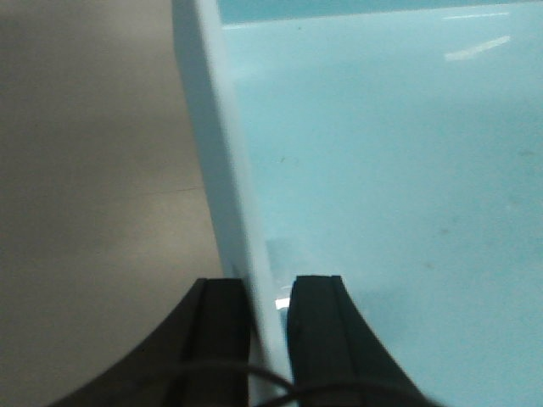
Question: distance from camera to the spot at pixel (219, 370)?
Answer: 7.4 centimeters

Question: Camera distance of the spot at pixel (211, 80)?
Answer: 11.2 centimeters

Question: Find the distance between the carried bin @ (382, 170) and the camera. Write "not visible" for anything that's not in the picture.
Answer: 19.5 centimeters

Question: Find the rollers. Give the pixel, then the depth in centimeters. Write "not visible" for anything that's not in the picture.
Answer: not visible

